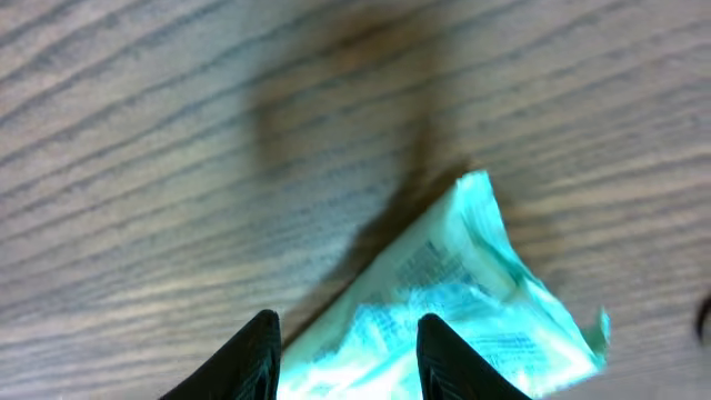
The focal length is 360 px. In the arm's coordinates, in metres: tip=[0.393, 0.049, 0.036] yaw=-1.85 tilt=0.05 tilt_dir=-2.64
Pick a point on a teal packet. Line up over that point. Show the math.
Teal packet: pixel (450, 271)
Spot straight below the gripper: (348, 242)
Offset right in the image: about 0.031 m
Offset up in the image: about 0.005 m (measured parallel to the ground, though from here the point appears below the landing spot)
Image right, in the arm's axes = (cos(yaw), sin(yaw)) = (cos(-1.85), sin(-1.85)) = (-0.276, -0.961)
Image up, in the arm's axes = (-sin(yaw), cos(yaw)) = (0.961, -0.276)
Move = offset right * image right + offset up * image up = 0.031 * (-0.276, -0.961) + 0.005 * (0.961, -0.276) = (-0.004, -0.031) m
Goal = tip + move = (0.393, 0.049) + (-0.004, -0.031) = (0.389, 0.018) m
Distance to move = sqrt((-0.004)^2 + (-0.031)^2) = 0.031 m
Lined up before the move (within 0.02 m)? 0.031 >= 0.02, so no
